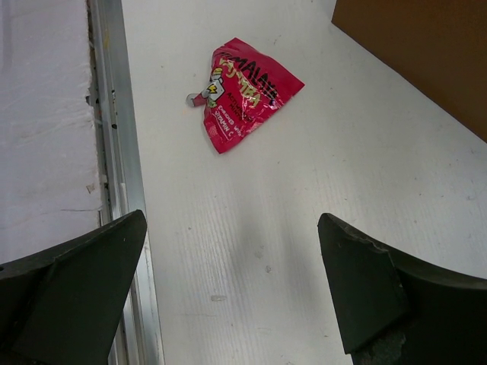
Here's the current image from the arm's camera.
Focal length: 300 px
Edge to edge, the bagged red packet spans 8.6 centimeters.
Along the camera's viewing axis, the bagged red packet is 27.6 centimeters out.
